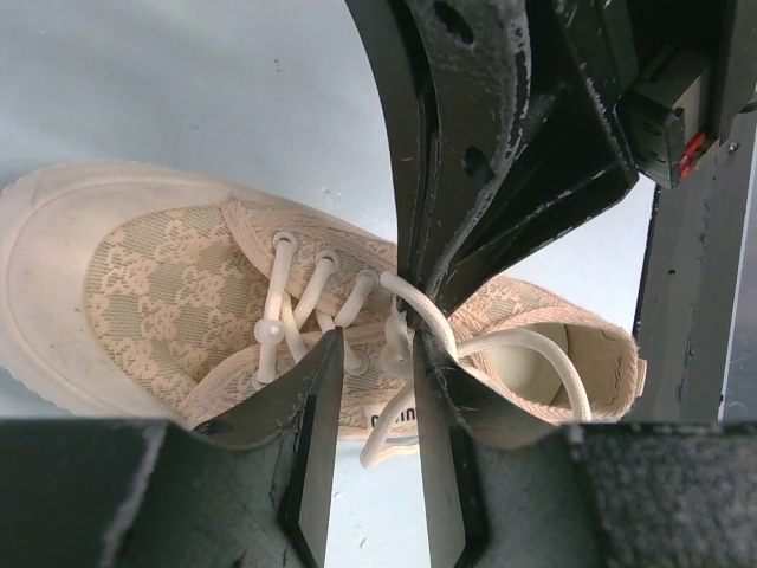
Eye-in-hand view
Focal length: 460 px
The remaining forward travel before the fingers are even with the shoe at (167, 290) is 1.4 centimeters.
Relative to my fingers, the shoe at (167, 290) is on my left.
